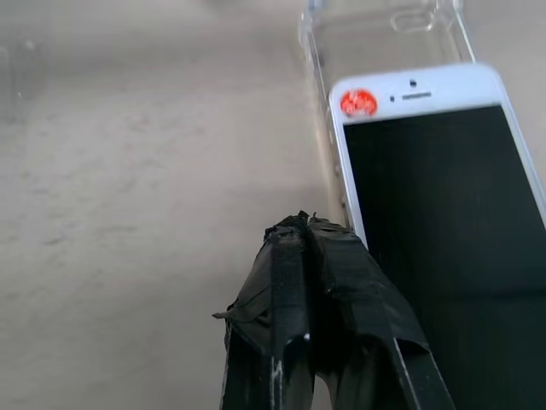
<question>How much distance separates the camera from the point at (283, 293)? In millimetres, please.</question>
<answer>61 millimetres</answer>
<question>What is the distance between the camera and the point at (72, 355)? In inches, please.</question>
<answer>4.0 inches</answer>
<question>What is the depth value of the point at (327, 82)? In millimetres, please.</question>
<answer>125 millimetres</answer>
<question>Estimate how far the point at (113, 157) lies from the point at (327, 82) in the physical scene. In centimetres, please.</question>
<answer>8.4 centimetres</answer>
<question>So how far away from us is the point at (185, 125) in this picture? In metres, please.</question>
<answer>0.124 metres</answer>
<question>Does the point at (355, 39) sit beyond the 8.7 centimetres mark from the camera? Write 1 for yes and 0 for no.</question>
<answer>1</answer>
